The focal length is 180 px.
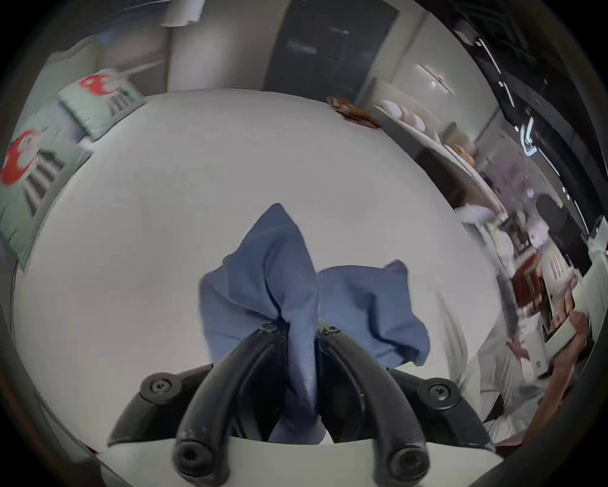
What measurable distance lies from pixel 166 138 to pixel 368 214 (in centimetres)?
57.6

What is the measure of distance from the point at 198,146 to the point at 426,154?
6.519ft

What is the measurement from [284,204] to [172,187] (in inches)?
8.77

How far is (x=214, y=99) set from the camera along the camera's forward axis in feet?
1.959

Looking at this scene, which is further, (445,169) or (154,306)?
(445,169)

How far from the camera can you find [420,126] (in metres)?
2.125

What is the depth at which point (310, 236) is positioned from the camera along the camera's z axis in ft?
0.968

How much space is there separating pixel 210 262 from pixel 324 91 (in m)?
2.986

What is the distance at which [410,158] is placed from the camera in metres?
0.795

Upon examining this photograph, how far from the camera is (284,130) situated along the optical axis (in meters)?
0.513

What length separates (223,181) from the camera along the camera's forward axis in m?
0.312

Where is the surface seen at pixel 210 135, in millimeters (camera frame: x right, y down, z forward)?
(-260, -298, 398)

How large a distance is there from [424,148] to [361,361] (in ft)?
6.995

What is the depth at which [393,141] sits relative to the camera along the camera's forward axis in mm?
881

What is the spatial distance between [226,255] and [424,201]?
62.9 cm

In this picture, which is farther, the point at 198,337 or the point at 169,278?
the point at 169,278

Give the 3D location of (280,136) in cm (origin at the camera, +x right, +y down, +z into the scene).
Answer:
(-7.1, -32.2, 47.8)

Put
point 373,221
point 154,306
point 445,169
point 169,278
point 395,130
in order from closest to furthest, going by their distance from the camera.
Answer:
point 154,306, point 169,278, point 373,221, point 445,169, point 395,130

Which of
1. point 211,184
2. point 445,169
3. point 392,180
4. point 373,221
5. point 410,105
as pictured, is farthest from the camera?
point 410,105

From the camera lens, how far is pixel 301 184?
36.6 cm

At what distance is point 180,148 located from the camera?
13.34 inches

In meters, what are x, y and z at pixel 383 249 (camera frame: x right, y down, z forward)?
(0.155, 0.012, 0.330)

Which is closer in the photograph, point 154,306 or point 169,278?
point 154,306
